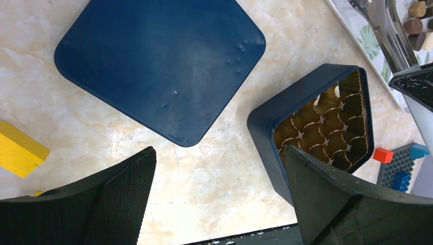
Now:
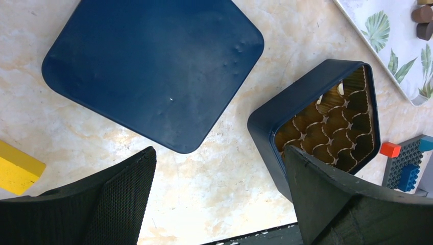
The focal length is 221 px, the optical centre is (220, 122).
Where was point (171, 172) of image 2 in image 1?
[172, 166]
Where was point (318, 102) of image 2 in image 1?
[316, 103]
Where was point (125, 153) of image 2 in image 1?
[128, 143]
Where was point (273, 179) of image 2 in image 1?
[270, 179]
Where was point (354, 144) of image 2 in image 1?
[349, 146]
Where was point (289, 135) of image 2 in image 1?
[287, 133]
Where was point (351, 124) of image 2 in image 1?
[346, 126]
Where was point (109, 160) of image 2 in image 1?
[111, 150]
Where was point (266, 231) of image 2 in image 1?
[262, 231]
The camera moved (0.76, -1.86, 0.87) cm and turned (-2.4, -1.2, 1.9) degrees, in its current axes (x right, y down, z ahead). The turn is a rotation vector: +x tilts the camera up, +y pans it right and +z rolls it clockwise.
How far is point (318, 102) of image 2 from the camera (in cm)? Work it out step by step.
Match in image 1: (316, 103)
Lens distortion: small
Corrected for the turn = (316, 103) rotated by (2.4, 1.2, -1.9) degrees = (321, 90)
Disparity in y = 90 - 102 = -12 px
Pixels from centre = 90 - 122 = -32 px
Depth = (focal length * move down - pixels from centre * move ahead) / disparity = (221 * (-1.86) - (-32) * 0.87) / (-12) = (-411.06 - (-27.84)) / (-12) = -383.22 / (-12) = 31.9 cm
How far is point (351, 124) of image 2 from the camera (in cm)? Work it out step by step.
Match in image 1: (346, 126)
Lens distortion: small
Corrected for the turn = (346, 126) rotated by (2.4, 1.2, -1.9) degrees = (352, 112)
Disparity in y = 112 - 124 = -12 px
Pixels from centre = 112 - 122 = -10 px
Depth = (focal length * move down - pixels from centre * move ahead) / disparity = (221 * (-1.86) - (-10) * 0.87) / (-12) = (-411.06 - (-8.7)) / (-12) = -402.36 / (-12) = 33.5 cm
